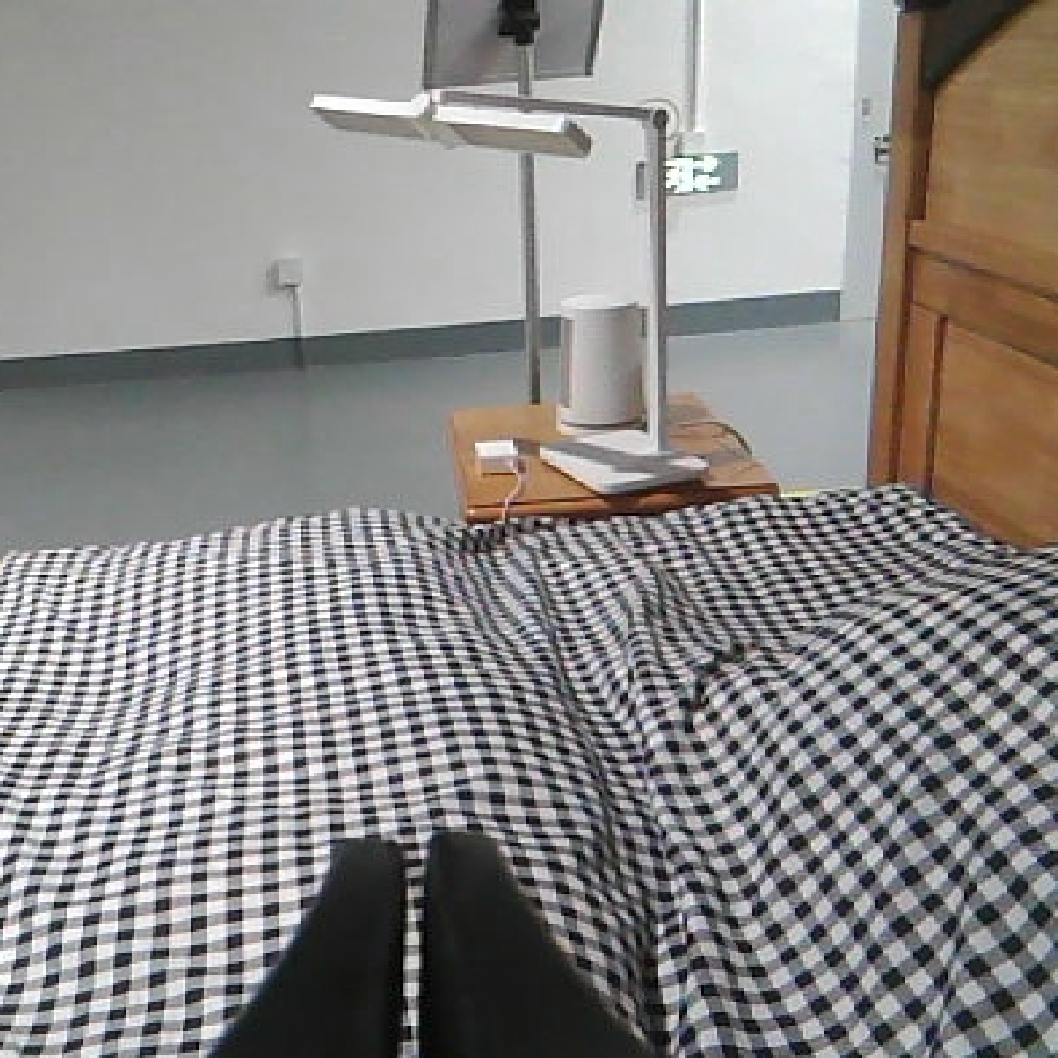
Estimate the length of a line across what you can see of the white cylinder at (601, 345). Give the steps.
True size: about 18.5 cm
Endpoints: (601, 296), (601, 428)
Size in pixels = 428 - 296 = 132 px
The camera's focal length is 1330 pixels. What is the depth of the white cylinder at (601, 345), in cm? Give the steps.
Depth = focal length * true size / size in pixels = 1330 * 18.5 / 132 = 186.4 cm
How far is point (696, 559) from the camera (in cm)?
134.7
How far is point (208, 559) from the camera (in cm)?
132.5
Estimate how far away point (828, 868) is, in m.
0.79
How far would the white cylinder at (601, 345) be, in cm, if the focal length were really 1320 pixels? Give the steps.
Depth = focal length * true size / size in pixels = 1320 * 18.5 / 132 = 185.0 cm
